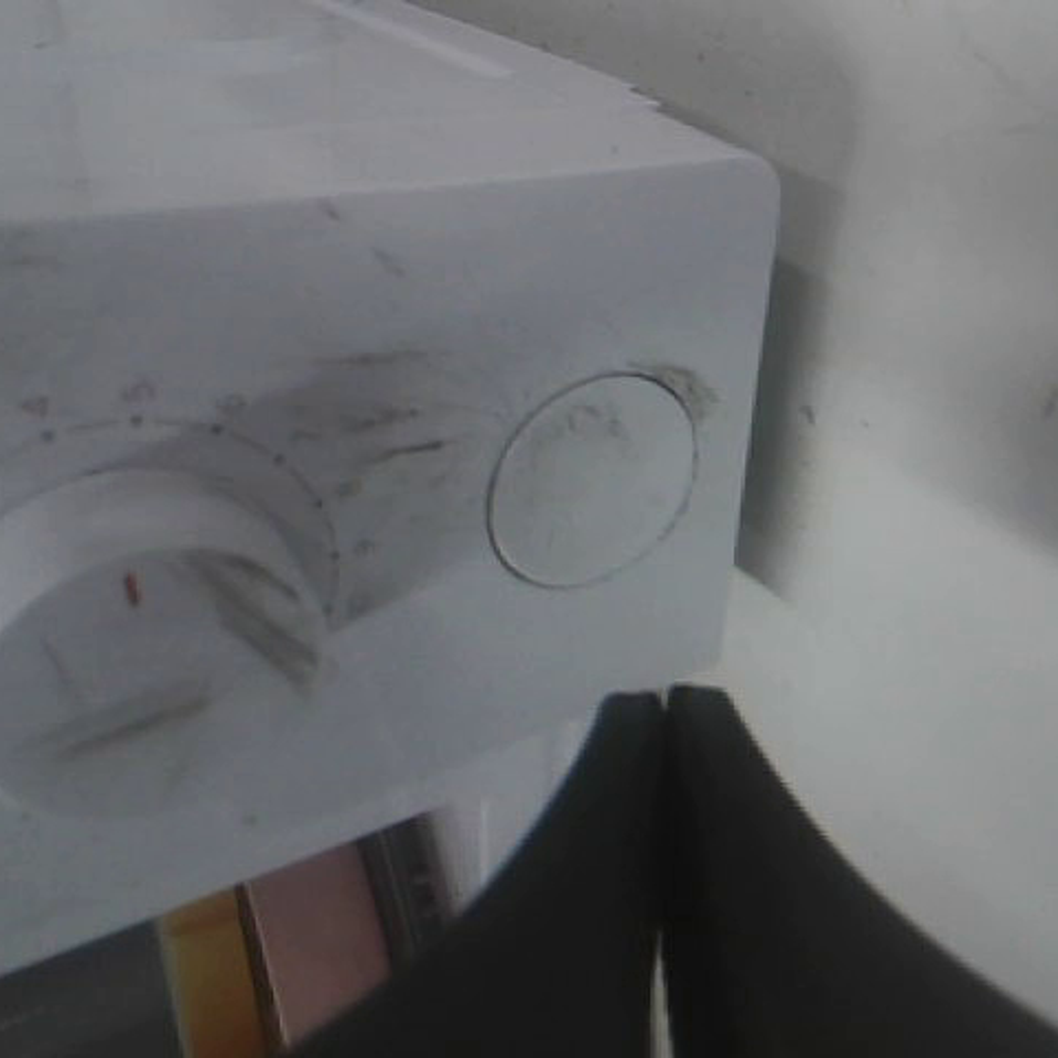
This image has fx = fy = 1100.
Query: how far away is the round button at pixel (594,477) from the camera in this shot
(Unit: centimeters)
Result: It's 15.8 cm away.
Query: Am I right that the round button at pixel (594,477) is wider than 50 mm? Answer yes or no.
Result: no
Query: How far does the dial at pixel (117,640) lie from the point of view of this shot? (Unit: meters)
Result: Its depth is about 0.112 m.
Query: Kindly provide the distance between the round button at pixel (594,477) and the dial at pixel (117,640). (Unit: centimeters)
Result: I get 6.7 cm.
